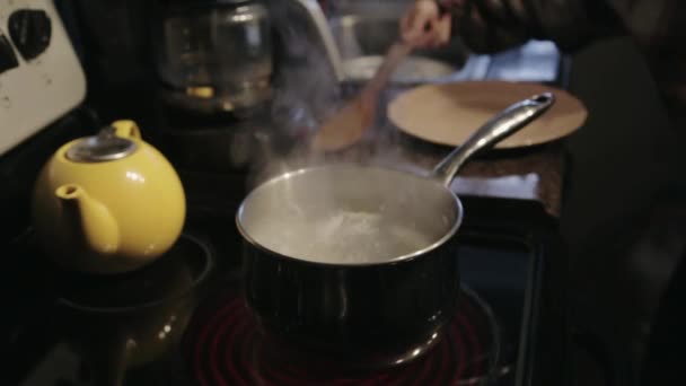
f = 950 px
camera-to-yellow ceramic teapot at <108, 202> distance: 0.873 m.
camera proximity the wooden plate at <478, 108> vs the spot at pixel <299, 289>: The spot at pixel <299, 289>.
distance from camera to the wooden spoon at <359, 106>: 1.152 m.
